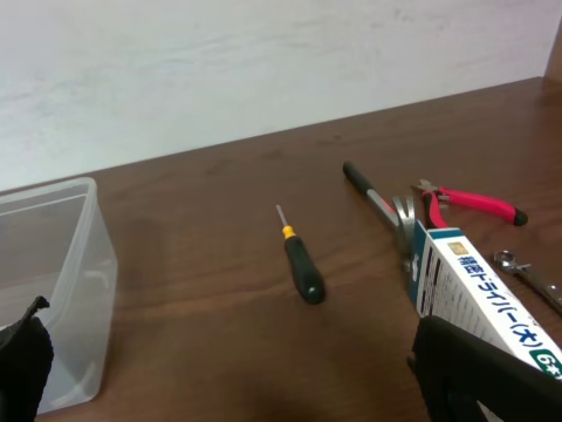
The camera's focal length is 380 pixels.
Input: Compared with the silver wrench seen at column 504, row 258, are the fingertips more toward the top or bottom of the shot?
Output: Bottom.
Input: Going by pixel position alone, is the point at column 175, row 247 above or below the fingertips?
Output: Above.
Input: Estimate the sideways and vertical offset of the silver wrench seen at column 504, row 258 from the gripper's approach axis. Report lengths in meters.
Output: 0.223m right, 0.092m down.
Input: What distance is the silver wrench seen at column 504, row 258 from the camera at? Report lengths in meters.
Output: 0.307m.
